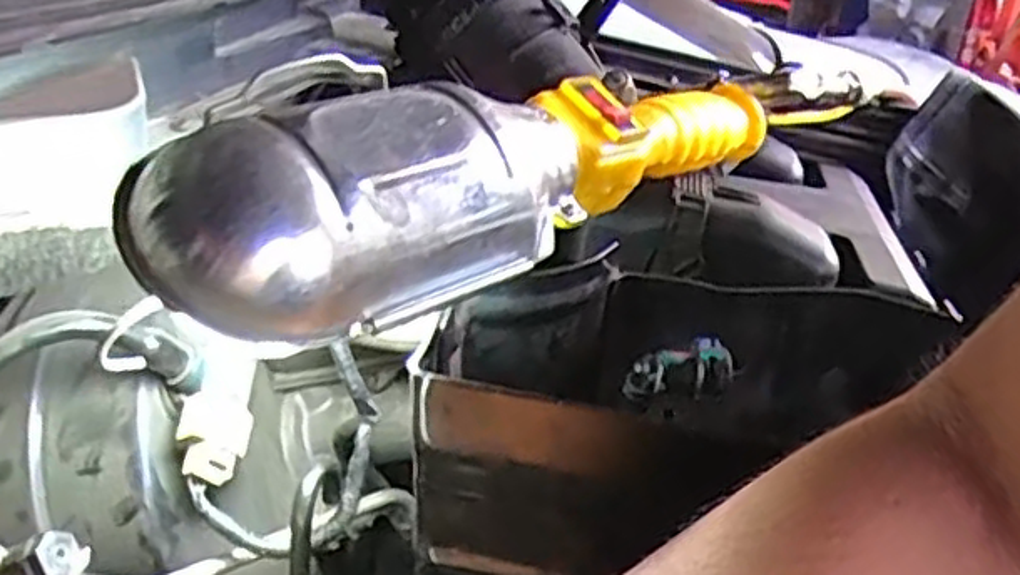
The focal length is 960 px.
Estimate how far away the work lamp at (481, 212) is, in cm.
37.2
